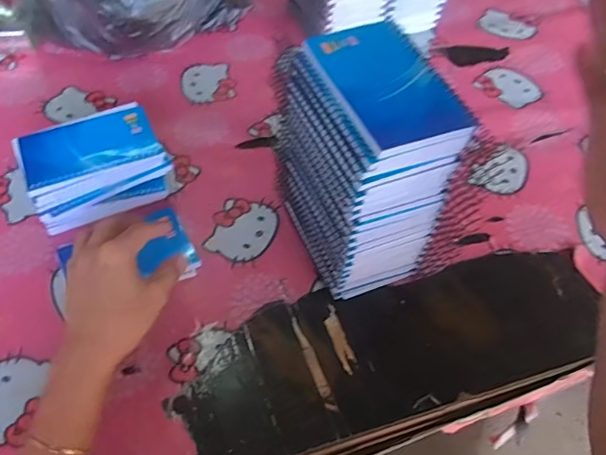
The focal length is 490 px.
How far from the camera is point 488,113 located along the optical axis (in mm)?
689

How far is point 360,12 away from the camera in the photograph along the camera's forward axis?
702 millimetres

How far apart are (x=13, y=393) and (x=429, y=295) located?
16.10 inches

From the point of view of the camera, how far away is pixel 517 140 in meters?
0.66

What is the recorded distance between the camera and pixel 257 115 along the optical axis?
0.65 m

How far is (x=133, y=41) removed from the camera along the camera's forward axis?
64.3 centimetres

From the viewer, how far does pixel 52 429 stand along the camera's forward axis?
1.002ft

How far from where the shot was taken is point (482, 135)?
1.214 ft

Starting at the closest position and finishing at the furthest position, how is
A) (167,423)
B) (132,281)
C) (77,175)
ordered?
1. (132,281)
2. (167,423)
3. (77,175)

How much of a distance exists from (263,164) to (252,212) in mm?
72

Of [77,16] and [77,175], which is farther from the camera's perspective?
[77,16]

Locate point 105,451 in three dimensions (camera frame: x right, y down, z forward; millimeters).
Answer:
(-166, 189, 384)

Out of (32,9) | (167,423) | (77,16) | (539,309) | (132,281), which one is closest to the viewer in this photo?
(132,281)

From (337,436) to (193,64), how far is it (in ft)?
1.75

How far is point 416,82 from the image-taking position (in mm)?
383

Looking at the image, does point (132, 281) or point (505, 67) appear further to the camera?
point (505, 67)

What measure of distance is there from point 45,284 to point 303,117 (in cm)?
30.6

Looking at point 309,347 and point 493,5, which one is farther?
point 493,5

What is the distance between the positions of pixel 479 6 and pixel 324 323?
2.053 ft

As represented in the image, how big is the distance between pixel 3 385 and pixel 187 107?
39.9cm

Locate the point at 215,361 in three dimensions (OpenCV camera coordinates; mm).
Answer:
(-84, 127, 447)

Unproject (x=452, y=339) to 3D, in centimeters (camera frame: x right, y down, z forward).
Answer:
(14.2, 11.0, 48.7)

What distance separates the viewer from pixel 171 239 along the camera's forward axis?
1.692ft
